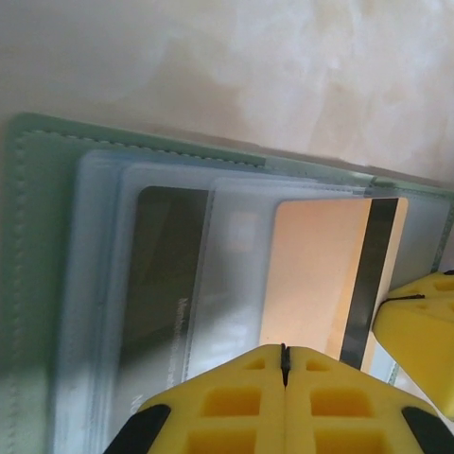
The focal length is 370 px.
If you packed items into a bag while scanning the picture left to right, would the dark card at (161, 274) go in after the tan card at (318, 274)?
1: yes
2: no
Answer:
2: no
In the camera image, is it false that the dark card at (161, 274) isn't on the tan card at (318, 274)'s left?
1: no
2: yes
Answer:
2: yes
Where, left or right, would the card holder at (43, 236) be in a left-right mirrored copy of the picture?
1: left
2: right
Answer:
2: right
